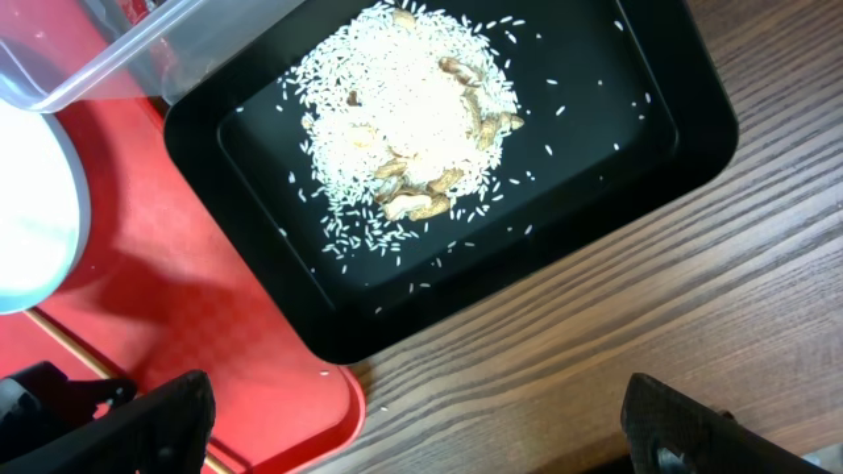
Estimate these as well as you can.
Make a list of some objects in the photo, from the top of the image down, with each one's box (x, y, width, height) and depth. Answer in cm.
black baking tray: [165, 0, 573, 363]; 24.9 cm
clear plastic container: [0, 0, 303, 112]; 20.7 cm
white rice pile: [290, 4, 226, 213]; 25.7 cm
red plastic tray: [40, 100, 325, 373]; 31.5 cm
white plate: [0, 100, 90, 215]; 29.8 cm
wooden chopstick: [24, 308, 210, 166]; 33.3 cm

